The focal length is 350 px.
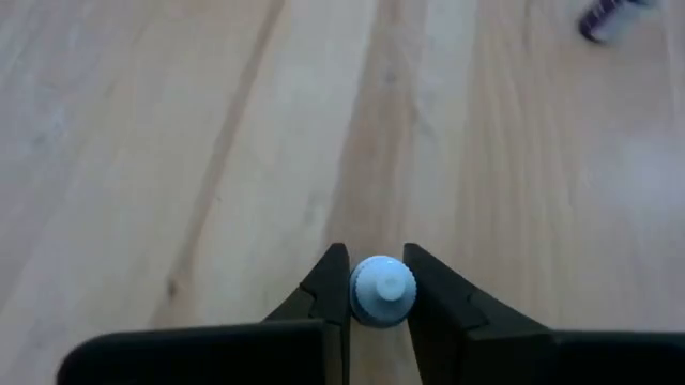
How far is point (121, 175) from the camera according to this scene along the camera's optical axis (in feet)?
0.412

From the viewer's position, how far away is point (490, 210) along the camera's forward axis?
0.135 metres

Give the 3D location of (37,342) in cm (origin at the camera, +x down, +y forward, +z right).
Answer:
(4.5, 10.6, -9.5)

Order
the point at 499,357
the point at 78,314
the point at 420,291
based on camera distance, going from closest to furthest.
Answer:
the point at 499,357
the point at 420,291
the point at 78,314

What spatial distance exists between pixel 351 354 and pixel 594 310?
10.8cm

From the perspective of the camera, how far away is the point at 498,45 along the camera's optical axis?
0.162 meters

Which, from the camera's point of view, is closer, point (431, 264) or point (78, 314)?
point (431, 264)

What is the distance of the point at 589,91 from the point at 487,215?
3.28 inches

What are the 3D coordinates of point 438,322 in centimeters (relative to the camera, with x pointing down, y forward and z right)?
(2.6, 7.1, 1.9)

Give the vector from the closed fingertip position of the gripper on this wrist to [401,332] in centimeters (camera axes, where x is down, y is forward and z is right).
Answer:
(2.6, 0.6, 0.9)

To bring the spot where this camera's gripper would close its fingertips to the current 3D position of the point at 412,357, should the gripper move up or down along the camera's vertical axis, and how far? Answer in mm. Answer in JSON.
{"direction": "down", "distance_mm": 34}

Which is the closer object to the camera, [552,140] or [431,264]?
[431,264]

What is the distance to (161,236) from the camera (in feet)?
0.393

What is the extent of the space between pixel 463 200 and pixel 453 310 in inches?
3.02

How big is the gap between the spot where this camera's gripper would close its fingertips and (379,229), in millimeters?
20

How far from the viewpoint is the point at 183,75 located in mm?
141

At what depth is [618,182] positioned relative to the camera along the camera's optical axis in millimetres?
144

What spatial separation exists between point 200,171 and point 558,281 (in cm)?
13.9

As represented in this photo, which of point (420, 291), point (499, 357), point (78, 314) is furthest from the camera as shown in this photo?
point (78, 314)

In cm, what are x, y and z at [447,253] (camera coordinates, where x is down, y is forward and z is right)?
(2.1, 12.7, 3.8)

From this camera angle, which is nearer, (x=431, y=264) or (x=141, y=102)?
(x=431, y=264)

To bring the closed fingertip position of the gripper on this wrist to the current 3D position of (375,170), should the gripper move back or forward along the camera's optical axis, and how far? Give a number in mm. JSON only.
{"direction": "forward", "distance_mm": 26}

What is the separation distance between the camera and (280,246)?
12.3 centimetres

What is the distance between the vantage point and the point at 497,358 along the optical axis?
1.92 inches

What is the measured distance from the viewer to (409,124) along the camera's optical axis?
0.470ft

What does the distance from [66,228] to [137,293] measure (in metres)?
0.035

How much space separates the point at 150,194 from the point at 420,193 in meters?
0.100
